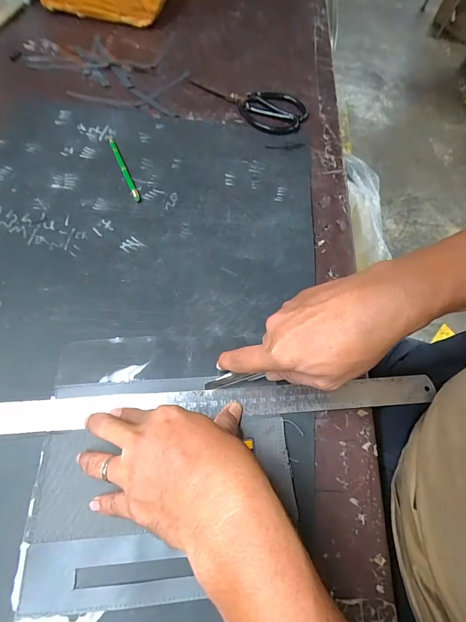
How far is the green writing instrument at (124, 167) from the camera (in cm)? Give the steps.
Endpoints: (109, 137), (139, 203)
True span: about 10.3 cm
Span in pixels = sqrt((139 - 109)^2 + (203 - 137)^2) = 72 px
Focal length: about 330 px
Depth = focal length * true span / span in pixels = 330 * 10.3 / 72 = 47.2 cm
